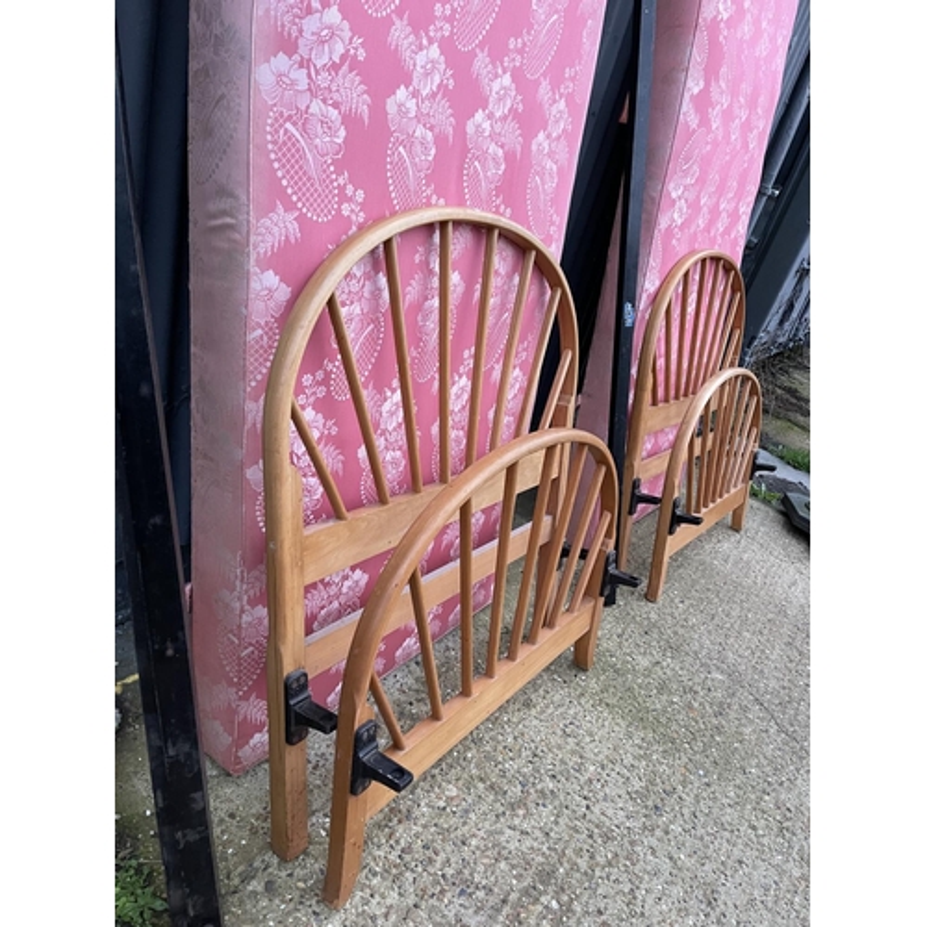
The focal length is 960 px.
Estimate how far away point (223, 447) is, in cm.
135.1
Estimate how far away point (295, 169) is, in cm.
125.2
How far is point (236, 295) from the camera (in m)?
1.258
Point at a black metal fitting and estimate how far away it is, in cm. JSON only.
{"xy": [304, 709], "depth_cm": 133.6}
